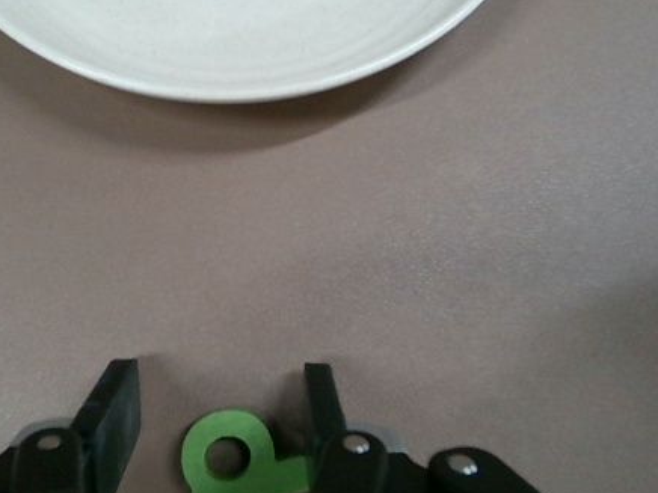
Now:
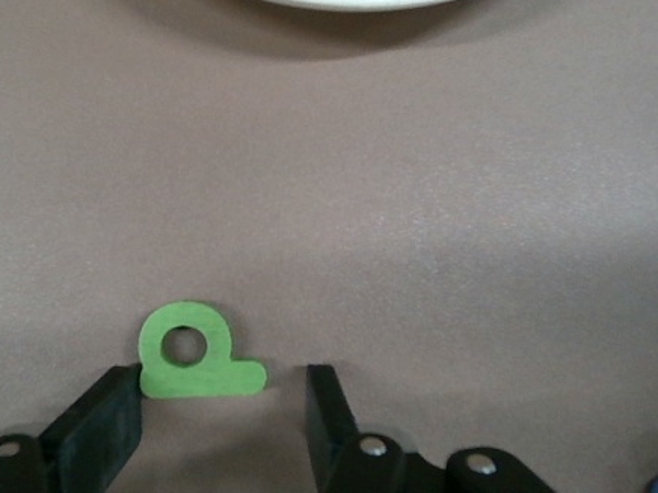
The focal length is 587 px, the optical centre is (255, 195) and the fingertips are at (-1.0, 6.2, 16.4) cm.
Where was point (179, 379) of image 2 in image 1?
out of view
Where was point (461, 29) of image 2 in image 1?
[413, 80]
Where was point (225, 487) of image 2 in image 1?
out of view
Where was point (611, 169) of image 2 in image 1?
[588, 177]
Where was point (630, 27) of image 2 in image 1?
[567, 43]
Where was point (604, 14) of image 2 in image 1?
[540, 36]
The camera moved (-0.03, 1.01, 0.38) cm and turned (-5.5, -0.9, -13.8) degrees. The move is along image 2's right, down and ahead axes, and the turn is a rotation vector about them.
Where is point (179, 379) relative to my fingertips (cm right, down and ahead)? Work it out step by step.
In image 1: out of view, so can't triangulate
Depth by eye ≈ 14.7 cm
Right of the camera = (x - centre x) × depth / focal length = (179 - 255) × 14.7 / 587 = -1.9 cm
Down from the camera = (y - centre y) × depth / focal length = (379 - 195) × 14.7 / 587 = 4.6 cm
From the fingertips = (right, down, depth) - fingertips = (-1.9, 4.6, 14.7) - (-1.0, 6.2, 16.4) = (-0.9, -1.6, -1.7) cm
Would closing now pinch that exact spot? maybe
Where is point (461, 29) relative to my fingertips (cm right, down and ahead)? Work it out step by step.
In image 1: (413, 80)
Lens distortion: small
Without the rotation = (413, 80) rotated by (5.5, 0.9, 13.8) degrees = (457, 64)
Shift in y = 64 - 29 = 35 px
Pixels from centre = 64 - 195 = -131 px
Depth = (focal length × move down - pixels from centre × move ahead) / shift = (587 × 1.01 - (-131) × 0.38) / 35 = (592.87 - (-49.78)) / 35 = 642.65 / 35 = 18.4 cm
Right of the camera = (x - centre x) × depth / focal length = (461 - 255) × 18.4 / 587 = 6.5 cm
Down from the camera = (y - centre y) × depth / focal length = (29 - 195) × 18.4 / 587 = -5.2 cm
From the fingertips = (right, down, depth) - fingertips = (6.5, -5.2, 18.4) - (-1.0, 6.2, 16.4) = (7.5, -11.4, 2.0) cm
Would closing now pinch that exact spot? no
